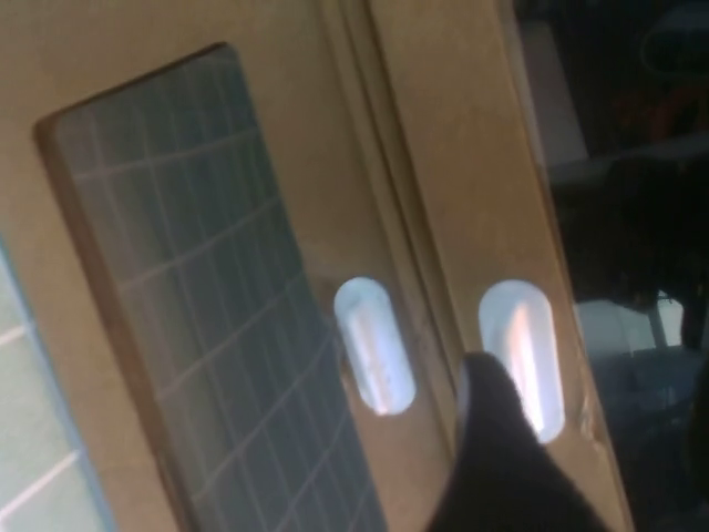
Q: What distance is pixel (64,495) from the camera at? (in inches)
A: around 9.5 in
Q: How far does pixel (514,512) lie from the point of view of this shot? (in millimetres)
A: around 61 mm
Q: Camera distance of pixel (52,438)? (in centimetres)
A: around 24.3 cm
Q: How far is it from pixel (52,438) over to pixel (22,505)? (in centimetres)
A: around 2.5 cm
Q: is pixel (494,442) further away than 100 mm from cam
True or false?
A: false
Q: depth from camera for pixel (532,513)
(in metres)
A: around 0.061 m
